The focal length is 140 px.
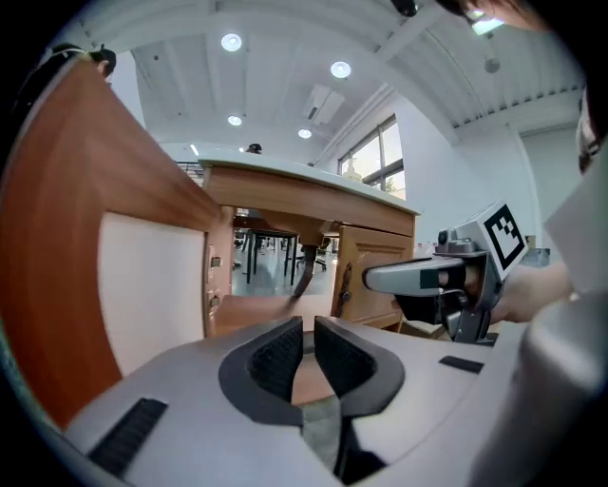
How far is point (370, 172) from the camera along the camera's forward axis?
4068mm

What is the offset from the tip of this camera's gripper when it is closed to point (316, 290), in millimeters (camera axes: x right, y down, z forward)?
(78, 310, 984)

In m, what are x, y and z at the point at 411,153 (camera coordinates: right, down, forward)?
(2.364, -2.025, 2.466)

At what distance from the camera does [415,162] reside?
2408mm

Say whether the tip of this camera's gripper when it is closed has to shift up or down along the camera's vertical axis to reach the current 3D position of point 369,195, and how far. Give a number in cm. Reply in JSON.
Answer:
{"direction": "up", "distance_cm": 16.8}

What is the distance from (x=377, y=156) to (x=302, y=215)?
4.955 m

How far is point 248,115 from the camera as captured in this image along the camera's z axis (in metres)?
4.459

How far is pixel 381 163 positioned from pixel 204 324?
4.848 m

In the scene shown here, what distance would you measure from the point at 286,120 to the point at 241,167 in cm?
670.7

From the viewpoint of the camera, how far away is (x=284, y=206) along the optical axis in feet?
0.861

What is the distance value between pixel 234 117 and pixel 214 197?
652.4cm

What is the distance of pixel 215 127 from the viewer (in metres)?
4.475

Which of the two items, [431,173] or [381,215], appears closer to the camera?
[381,215]

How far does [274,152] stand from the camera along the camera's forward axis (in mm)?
5822

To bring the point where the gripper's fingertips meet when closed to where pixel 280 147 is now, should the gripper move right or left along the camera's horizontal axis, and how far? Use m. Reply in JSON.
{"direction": "left", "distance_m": 1.159}

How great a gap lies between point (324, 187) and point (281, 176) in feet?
0.299

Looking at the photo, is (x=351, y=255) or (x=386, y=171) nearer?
(x=351, y=255)

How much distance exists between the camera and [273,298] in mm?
479

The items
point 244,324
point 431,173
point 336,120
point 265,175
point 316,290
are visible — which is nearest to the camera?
point 265,175

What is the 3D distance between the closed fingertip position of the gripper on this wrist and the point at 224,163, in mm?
267

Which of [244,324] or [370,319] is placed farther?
[370,319]

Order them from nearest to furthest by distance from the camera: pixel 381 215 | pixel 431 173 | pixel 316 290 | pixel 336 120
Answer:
pixel 381 215
pixel 316 290
pixel 431 173
pixel 336 120

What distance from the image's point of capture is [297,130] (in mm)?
5283

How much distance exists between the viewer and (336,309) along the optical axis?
31.2 centimetres

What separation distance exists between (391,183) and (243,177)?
4233 millimetres

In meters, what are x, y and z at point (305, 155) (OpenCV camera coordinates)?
(-0.018, -4.257, 6.264)

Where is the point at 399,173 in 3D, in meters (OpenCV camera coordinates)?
(2.409, -1.821, 3.108)
